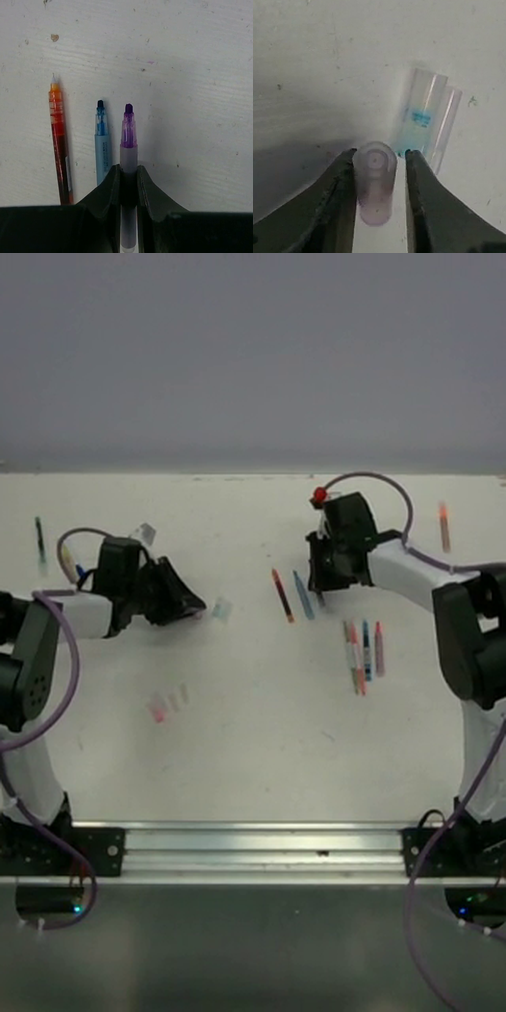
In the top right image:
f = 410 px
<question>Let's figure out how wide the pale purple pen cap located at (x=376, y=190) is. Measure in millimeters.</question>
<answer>12 millimeters or so.</answer>
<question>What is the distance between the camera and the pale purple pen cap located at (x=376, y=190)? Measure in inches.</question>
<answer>The camera is 5.3 inches from the pale purple pen cap located at (x=376, y=190).</answer>
